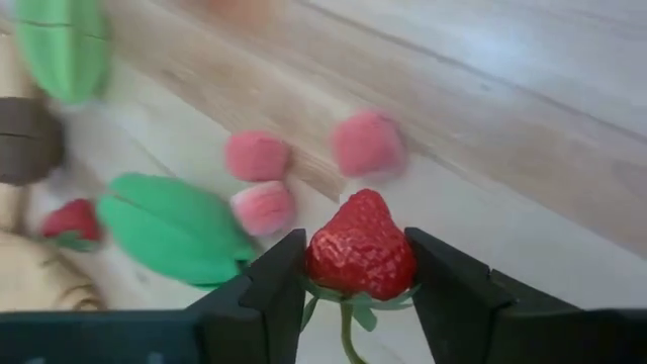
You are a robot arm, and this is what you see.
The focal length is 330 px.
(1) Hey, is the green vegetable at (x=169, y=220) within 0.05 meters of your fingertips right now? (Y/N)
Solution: N
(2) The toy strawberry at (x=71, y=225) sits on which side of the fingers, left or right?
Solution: left
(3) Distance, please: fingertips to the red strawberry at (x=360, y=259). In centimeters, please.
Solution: 2.1 centimeters
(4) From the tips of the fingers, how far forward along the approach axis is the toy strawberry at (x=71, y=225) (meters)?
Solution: 0.104 meters
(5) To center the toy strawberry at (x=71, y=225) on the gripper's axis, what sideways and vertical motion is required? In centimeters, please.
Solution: 18.6 centimeters to the left, then 5.0 centimeters down
